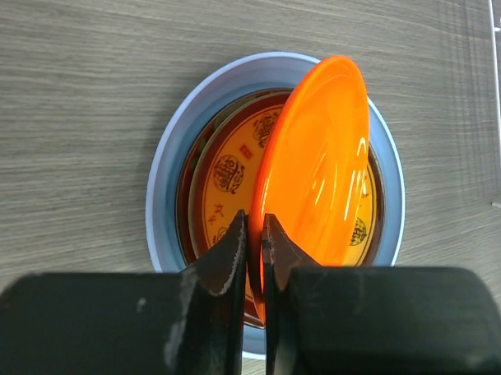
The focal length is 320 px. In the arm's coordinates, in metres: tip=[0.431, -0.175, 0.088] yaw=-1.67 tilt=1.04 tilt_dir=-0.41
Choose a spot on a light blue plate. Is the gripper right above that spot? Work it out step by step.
Light blue plate: at (257, 72)
Spot straight below the gripper: (208, 215)
Gap right in the image ≈ 0.021 m
Gap up in the image ≈ 0.091 m
Image right, in the arm's axes = (cos(yaw), sin(yaw)) = (cos(-1.67), sin(-1.67)) = (-0.099, -0.995)
Image up, in the arm's axes = (-sin(yaw), cos(yaw)) = (0.995, -0.099)
Move = gap right * image right + gap up * image up = 0.021 * (-0.099, -0.995) + 0.091 * (0.995, -0.099) = (0.088, -0.030) m
New position = tip + move = (0.431, -0.175) + (0.088, -0.030) = (0.519, -0.205) m
Distance to move = sqrt(0.088^2 + (-0.030)^2) = 0.093 m
Lined up (within 0.02 m)? 0.093 >= 0.02, so no
